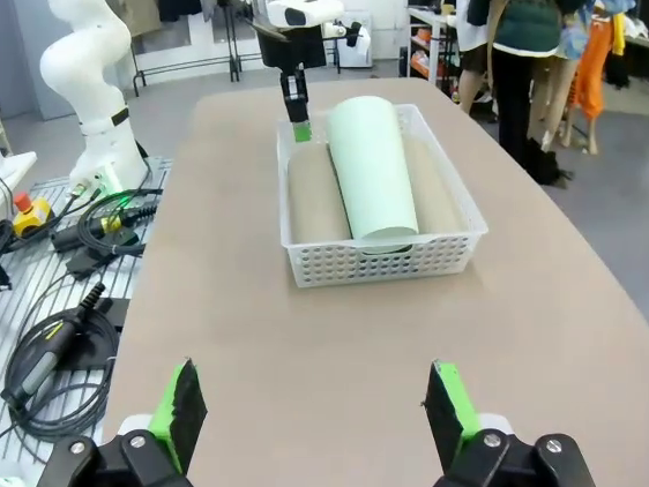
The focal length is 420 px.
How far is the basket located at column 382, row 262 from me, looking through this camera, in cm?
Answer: 43.1 cm
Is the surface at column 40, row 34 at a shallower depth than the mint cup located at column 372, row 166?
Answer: no
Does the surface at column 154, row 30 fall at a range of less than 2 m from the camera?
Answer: no
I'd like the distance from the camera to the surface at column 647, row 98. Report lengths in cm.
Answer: 347.2 cm
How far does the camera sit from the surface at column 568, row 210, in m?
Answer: 1.957 m
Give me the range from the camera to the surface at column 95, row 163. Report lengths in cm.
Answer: 81.1 cm
